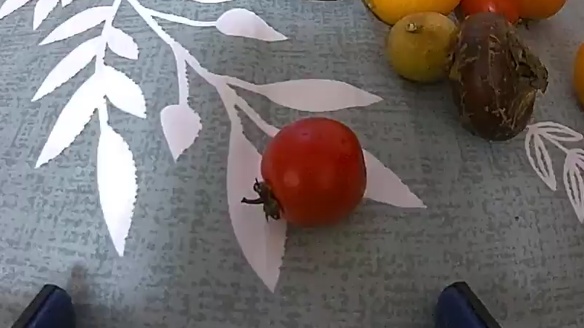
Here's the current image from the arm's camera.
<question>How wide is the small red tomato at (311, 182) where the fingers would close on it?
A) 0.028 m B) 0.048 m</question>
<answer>A</answer>
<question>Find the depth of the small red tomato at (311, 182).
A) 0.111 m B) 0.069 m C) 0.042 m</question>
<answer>A</answer>
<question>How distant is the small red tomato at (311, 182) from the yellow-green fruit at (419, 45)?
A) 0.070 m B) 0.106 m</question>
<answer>A</answer>
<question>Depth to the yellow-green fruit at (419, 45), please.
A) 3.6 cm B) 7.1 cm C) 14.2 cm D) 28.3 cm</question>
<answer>C</answer>
